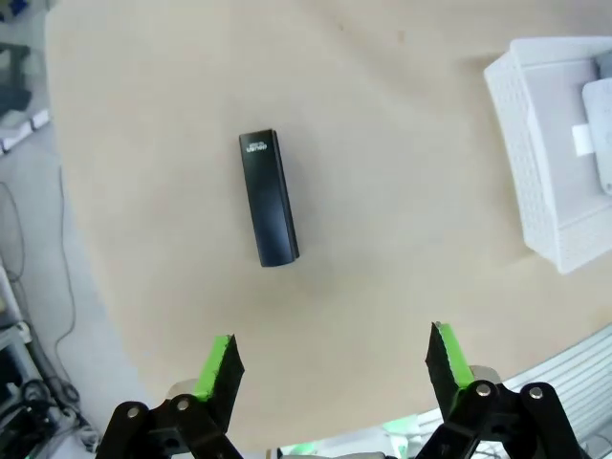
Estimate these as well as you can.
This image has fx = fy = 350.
(1) Tell me the distance between the spot at column 349, row 15 and the stapler at pixel column 269, row 199.
Solution: The vector from the spot at column 349, row 15 to the stapler at pixel column 269, row 199 has a length of 196 mm.
(2) I need the actual distance from the spot at column 263, row 177 to the spot at column 167, row 257, not the on-screen one.
Solution: Measured point to point, the spot at column 263, row 177 and the spot at column 167, row 257 are 136 mm apart.
(3) depth of the stapler at pixel column 269, row 199
Solution: The stapler at pixel column 269, row 199 lies at roughly 273 mm from the camera.
